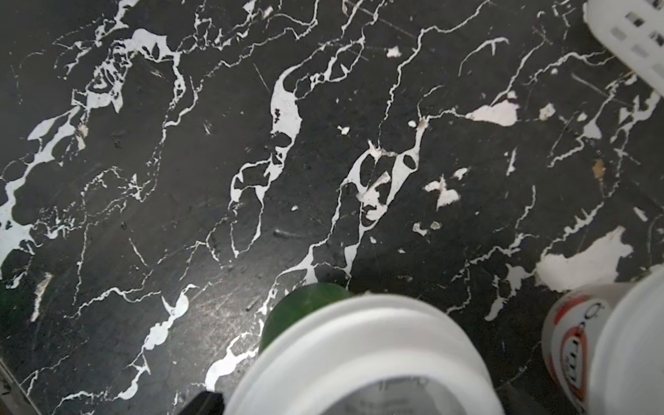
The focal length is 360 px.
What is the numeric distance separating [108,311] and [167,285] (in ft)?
0.10

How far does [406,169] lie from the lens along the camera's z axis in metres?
0.17

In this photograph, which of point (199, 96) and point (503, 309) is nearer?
point (503, 309)

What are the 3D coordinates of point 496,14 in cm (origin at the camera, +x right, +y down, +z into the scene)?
(7.8, -8.6, 16.5)

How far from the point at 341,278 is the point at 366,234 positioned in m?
0.02

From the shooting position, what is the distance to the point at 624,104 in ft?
0.50

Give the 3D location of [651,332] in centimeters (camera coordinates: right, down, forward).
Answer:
(7.6, 2.8, 8.0)

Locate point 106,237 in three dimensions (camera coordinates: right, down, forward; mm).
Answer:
(-107, 13, 185)

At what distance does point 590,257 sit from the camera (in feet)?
0.49

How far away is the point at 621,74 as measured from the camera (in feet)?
0.50

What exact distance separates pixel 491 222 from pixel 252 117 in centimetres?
12.1

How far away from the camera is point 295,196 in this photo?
17.2 centimetres

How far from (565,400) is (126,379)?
19.4 cm

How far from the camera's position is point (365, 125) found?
17.0 centimetres

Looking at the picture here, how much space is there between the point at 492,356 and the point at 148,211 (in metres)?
0.17

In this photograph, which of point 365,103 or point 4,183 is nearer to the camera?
point 365,103

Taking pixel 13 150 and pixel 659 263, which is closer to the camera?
pixel 659 263

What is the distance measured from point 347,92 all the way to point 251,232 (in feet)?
0.25

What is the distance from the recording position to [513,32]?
162 mm

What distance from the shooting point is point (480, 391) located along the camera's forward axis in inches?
3.07

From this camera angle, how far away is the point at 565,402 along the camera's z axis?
0.474 ft
